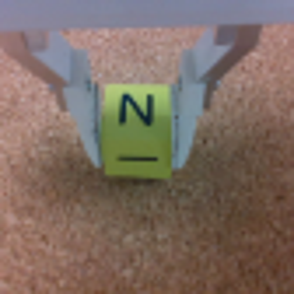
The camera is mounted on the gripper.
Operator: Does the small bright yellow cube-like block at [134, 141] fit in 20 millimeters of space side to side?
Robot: No.
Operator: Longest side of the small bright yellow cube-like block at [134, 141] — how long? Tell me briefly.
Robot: Lengthwise, the small bright yellow cube-like block at [134, 141] comes in at around 45 millimeters.
